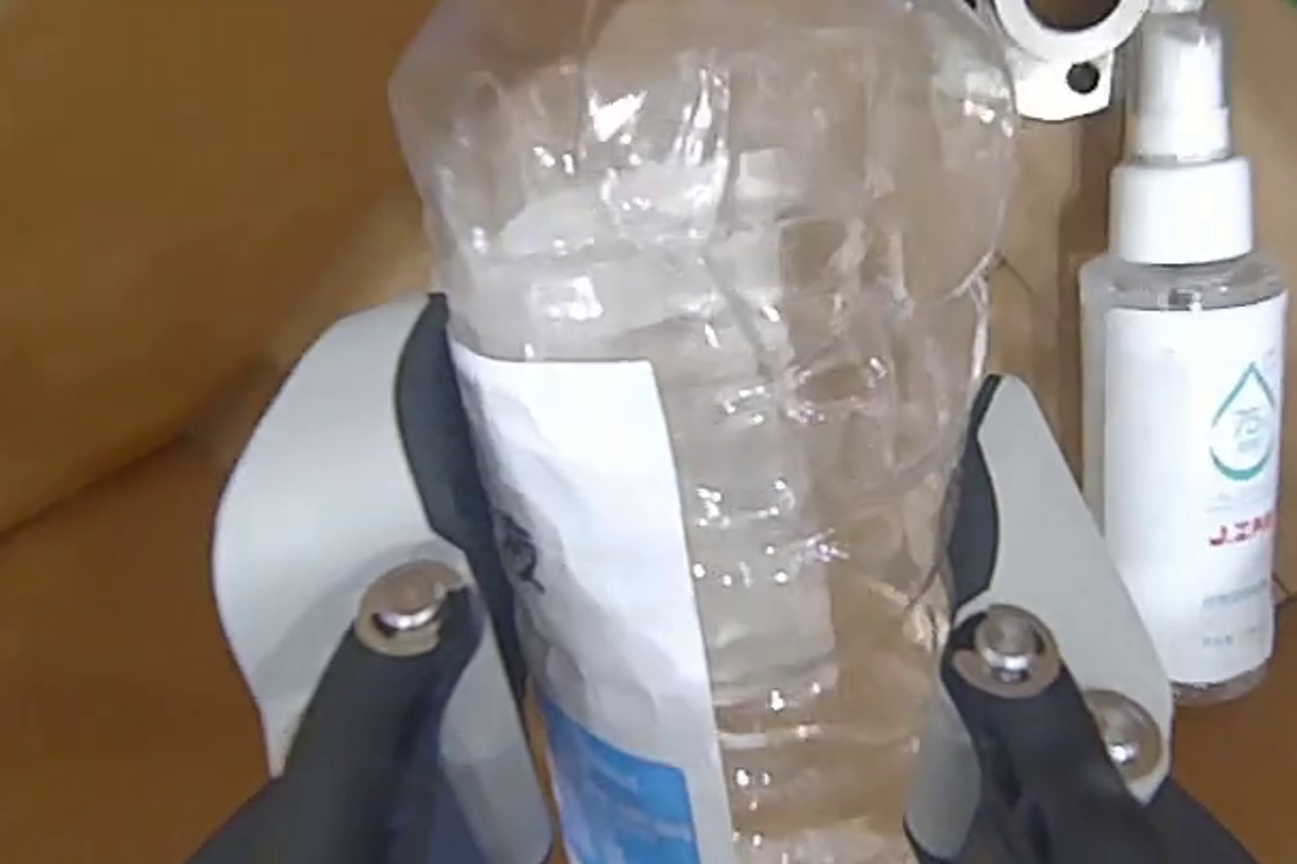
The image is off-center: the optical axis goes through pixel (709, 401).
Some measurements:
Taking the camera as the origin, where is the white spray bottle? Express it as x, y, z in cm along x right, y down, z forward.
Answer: 8.7, -1.8, 19.5
